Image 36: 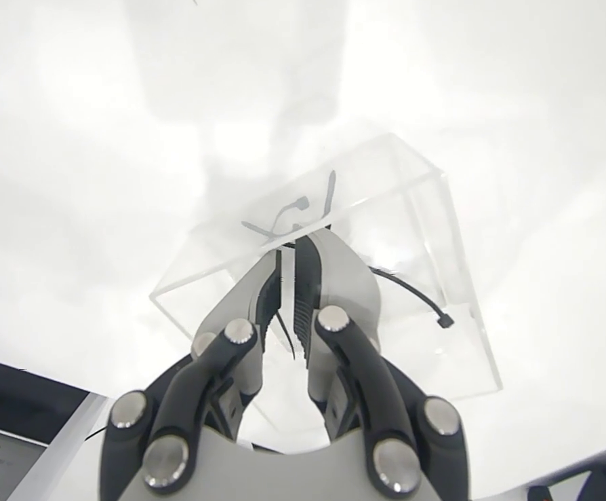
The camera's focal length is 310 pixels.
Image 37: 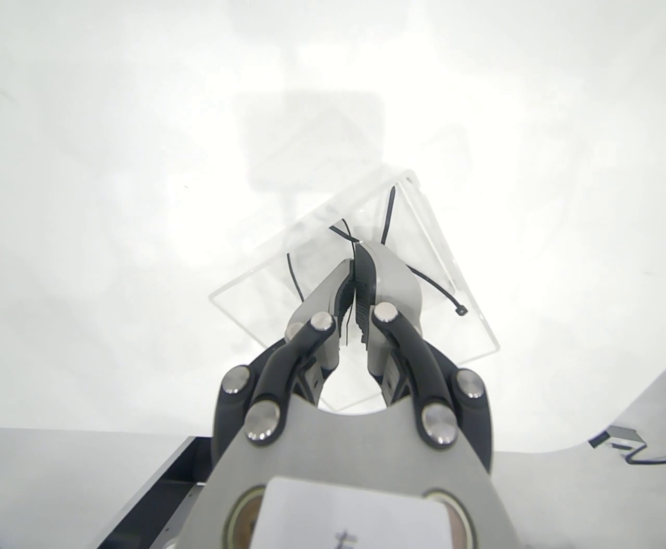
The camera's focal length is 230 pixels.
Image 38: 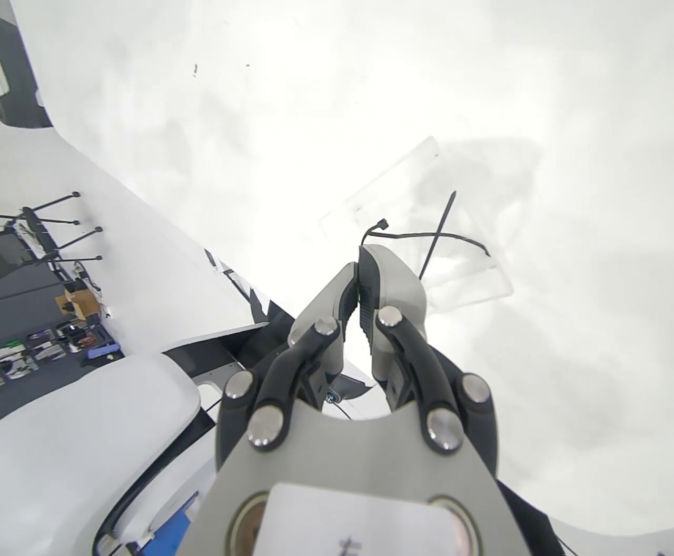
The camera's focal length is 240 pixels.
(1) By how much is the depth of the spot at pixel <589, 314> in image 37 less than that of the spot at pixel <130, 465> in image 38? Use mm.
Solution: 144 millimeters
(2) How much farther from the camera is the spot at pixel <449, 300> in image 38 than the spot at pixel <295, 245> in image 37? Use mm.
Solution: 54 millimeters
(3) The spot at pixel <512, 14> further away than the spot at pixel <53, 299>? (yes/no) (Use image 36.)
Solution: no
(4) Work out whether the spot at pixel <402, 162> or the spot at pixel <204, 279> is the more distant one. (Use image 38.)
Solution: the spot at pixel <204, 279>
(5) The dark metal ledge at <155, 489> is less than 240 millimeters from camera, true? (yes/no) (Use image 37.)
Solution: no
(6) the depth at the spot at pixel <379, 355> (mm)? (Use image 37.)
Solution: 88 millimeters
